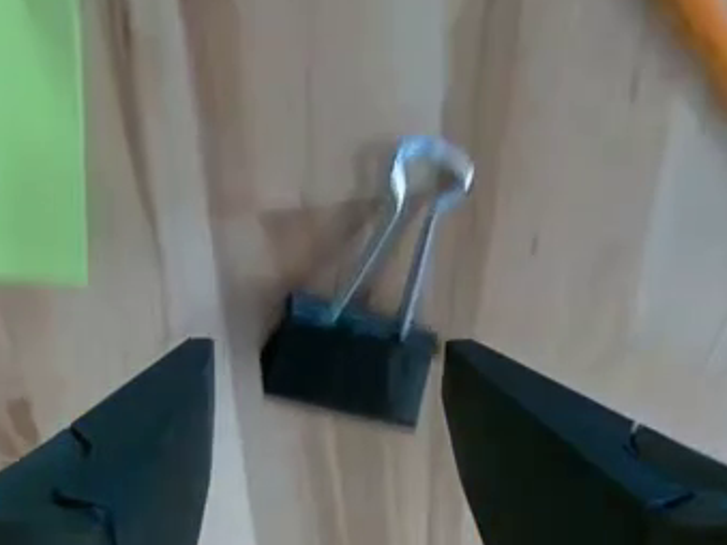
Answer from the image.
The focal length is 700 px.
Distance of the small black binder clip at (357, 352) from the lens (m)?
around 0.142 m

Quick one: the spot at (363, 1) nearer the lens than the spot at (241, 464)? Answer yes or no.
yes

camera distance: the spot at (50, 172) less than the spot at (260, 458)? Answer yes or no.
yes

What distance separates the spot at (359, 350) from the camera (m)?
around 0.142 m

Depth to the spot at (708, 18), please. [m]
around 0.121 m

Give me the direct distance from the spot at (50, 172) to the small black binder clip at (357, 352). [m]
around 0.068 m

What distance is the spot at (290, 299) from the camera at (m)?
around 0.138 m

